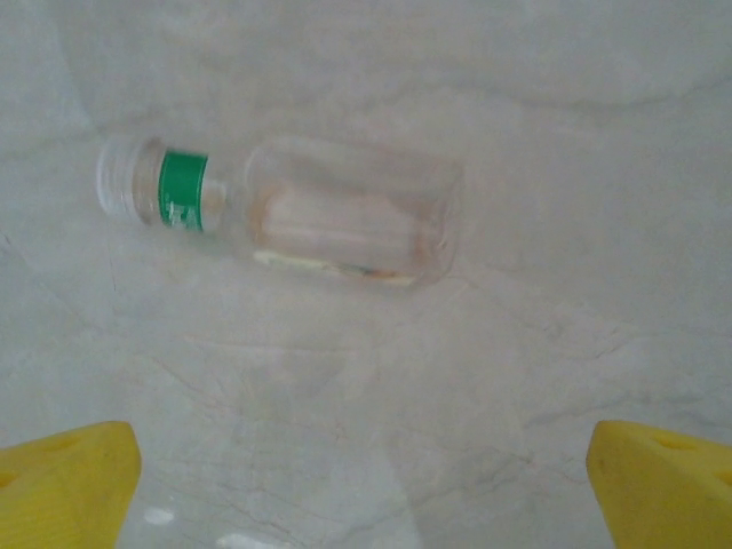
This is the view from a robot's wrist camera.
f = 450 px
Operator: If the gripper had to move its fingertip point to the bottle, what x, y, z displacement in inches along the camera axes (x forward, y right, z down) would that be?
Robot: (5.4, 0.1, -2.7)
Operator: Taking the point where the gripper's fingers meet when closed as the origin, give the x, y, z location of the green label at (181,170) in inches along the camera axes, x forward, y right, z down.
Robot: (3.9, -3.1, -3.2)
